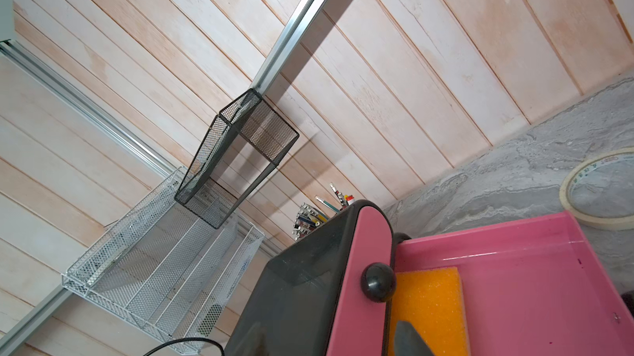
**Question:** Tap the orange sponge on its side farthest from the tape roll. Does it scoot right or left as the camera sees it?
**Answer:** right

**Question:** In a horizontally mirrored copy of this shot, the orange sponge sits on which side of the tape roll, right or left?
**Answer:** right

